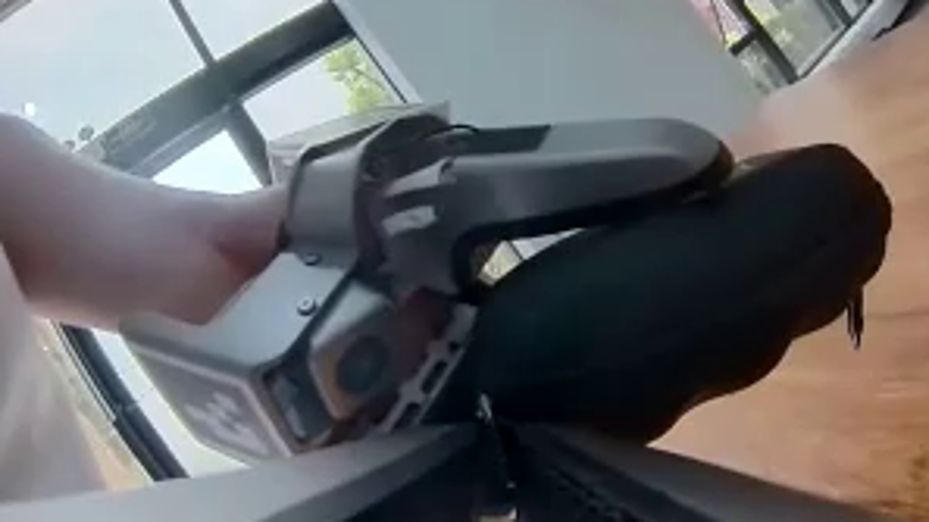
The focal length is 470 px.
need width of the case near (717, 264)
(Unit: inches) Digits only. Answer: 1.8
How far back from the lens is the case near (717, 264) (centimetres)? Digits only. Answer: 9.8
